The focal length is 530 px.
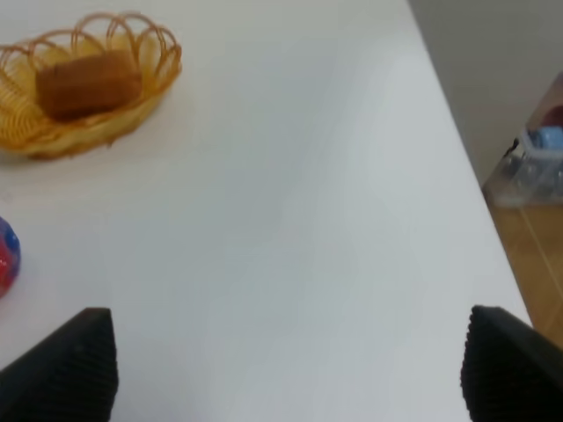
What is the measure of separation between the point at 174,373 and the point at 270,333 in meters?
0.060

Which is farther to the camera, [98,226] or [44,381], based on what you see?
[98,226]

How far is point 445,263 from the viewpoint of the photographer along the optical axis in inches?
14.48

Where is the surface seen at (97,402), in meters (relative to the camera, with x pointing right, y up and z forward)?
(-0.037, -0.038, 0.107)

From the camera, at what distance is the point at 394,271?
361 mm

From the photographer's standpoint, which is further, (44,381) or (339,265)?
(339,265)

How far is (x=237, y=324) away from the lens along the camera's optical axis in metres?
0.331

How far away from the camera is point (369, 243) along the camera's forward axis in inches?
14.73

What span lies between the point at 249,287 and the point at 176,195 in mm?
95

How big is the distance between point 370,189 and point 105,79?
0.215 meters

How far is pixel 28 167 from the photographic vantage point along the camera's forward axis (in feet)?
1.312

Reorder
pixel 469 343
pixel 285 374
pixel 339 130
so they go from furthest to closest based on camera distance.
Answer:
1. pixel 339 130
2. pixel 285 374
3. pixel 469 343

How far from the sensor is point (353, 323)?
335mm

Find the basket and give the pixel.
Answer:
(145, 105)

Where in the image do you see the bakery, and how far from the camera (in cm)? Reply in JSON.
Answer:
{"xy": [89, 83], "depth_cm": 39.9}

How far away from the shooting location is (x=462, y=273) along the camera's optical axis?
0.364 m

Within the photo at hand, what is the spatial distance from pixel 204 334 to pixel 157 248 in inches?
2.87

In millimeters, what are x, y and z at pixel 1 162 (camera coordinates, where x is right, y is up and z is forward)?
(-209, 37, 401)

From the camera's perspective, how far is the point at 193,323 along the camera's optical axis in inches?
13.00
